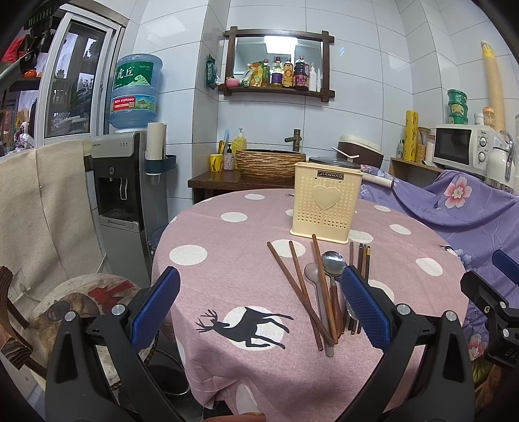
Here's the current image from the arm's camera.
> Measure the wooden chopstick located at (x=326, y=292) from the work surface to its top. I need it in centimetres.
1.8 centimetres.
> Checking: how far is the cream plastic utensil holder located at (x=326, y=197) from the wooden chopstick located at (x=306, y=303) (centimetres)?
22.4 centimetres.
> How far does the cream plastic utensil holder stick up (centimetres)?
15.2 centimetres.
